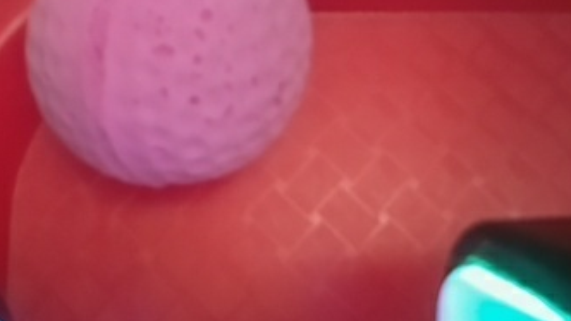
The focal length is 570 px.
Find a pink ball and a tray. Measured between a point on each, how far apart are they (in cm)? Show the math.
Pink ball: at (171, 19), depth ≈ 6.6 cm
Tray: at (537, 48), depth ≈ 10.4 cm
Difference in the image plane ≈ 6.4 cm
Depth difference = 10.4 - 6.6 = 3.8 cm
Total distance = √(difference in the image plane² + depth difference²) = √(6.4² + 3.8²) = 7.4 cm
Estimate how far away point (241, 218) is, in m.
0.10
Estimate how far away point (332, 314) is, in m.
0.09
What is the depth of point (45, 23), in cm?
7.2
